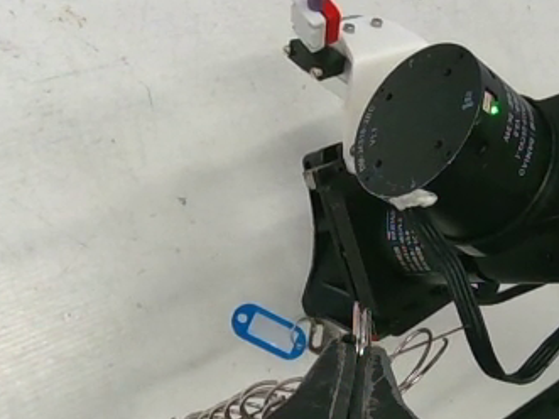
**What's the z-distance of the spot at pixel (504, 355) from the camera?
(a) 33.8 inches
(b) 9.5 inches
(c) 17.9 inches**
(c) 17.9 inches

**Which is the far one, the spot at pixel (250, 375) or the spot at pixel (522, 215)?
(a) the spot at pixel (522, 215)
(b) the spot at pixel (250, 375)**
(b) the spot at pixel (250, 375)

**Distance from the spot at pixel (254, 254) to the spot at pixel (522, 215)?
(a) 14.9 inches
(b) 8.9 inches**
(b) 8.9 inches

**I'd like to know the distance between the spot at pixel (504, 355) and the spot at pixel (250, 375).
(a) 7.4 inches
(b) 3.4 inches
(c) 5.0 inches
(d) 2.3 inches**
(a) 7.4 inches

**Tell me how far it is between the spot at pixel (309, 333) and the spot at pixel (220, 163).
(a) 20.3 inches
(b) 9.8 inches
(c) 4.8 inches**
(c) 4.8 inches

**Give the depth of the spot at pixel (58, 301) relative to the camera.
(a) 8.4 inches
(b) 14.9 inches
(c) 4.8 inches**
(b) 14.9 inches

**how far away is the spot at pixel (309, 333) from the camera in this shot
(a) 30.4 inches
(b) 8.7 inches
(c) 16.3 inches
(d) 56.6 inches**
(c) 16.3 inches

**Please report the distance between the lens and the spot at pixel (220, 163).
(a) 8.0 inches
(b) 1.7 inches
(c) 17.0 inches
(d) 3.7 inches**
(c) 17.0 inches

